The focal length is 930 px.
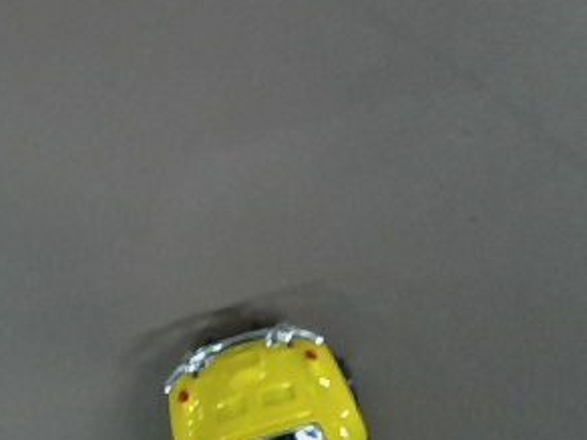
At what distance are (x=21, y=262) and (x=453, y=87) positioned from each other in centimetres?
11.6

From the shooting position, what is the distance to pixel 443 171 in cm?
23.7

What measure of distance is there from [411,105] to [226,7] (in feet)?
0.17

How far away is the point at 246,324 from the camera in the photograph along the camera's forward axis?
0.805 ft

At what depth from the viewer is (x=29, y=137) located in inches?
8.74

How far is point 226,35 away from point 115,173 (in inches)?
1.73

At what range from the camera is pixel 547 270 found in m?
0.25

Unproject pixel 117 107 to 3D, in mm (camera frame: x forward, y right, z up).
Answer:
(222, -43, 27)

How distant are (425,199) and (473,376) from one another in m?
0.05

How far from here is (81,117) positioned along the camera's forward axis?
22.2 centimetres

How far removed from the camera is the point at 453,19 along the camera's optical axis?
0.735 ft

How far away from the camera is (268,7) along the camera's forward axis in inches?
8.60

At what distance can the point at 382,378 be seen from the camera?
0.26 m

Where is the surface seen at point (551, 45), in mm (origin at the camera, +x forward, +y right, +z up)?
(229, 61, 42)

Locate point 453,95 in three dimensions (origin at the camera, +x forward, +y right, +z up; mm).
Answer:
(230, 38, 30)

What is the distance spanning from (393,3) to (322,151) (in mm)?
40

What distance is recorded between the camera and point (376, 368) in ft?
0.83

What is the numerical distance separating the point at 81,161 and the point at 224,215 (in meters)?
0.04
